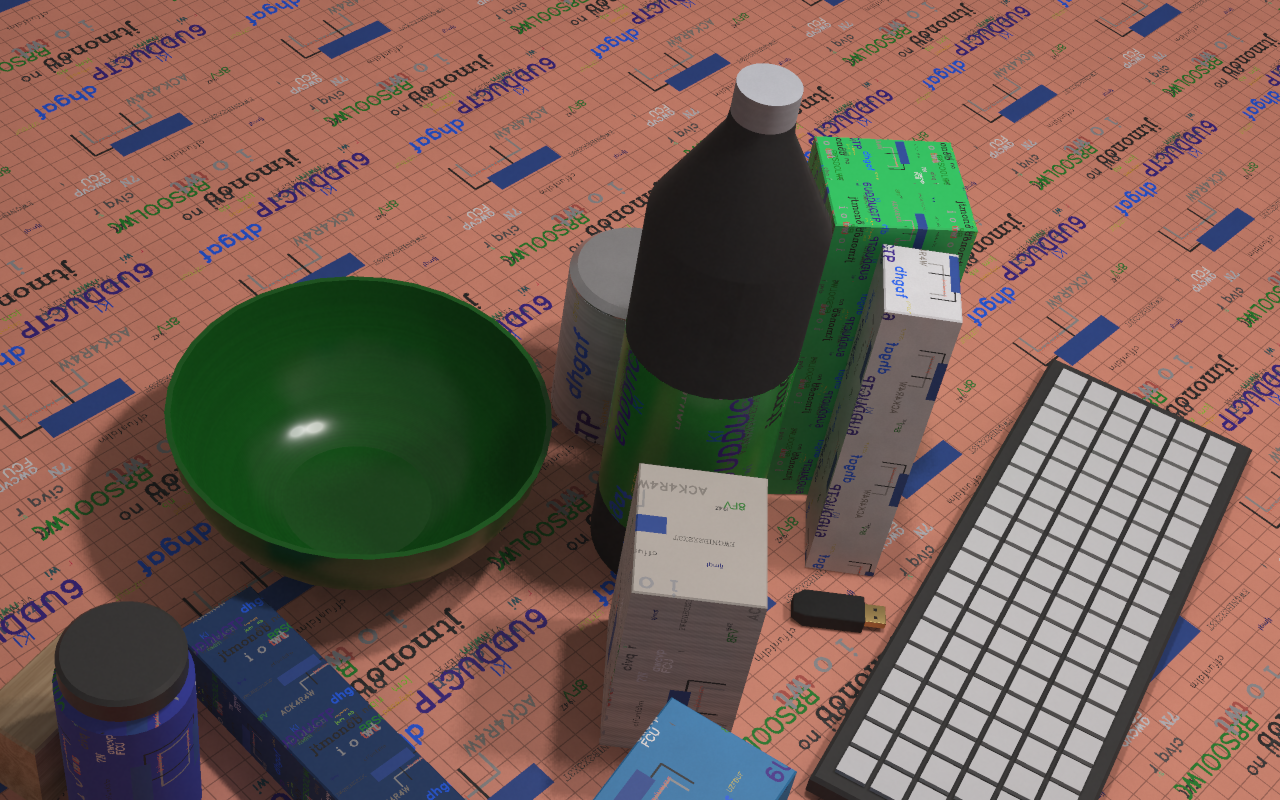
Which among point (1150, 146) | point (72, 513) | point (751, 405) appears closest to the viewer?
point (751, 405)

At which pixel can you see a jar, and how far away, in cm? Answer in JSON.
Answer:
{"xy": [127, 705], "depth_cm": 81.9}

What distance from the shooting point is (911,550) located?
109.7 centimetres

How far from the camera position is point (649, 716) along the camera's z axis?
0.961 metres

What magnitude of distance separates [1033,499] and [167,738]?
51.3cm

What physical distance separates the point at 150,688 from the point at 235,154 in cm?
51.1

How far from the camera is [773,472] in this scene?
43.19 inches

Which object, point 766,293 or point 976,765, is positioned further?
point 976,765

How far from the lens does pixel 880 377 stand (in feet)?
3.173

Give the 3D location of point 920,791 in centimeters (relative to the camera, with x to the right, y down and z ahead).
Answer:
(13.9, 19.4, 96.8)

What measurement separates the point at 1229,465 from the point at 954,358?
175 mm

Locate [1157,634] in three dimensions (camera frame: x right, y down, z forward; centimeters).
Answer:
(28.0, 12.7, 106.0)

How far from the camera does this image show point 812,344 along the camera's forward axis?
1.023 meters

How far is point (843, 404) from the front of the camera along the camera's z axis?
102.2 centimetres

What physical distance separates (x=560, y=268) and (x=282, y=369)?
211mm

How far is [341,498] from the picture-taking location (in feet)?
3.487

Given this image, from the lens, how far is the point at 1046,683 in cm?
102.4

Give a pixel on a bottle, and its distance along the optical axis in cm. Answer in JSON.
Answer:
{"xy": [716, 303], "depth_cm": 89.6}

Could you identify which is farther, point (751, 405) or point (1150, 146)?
point (1150, 146)
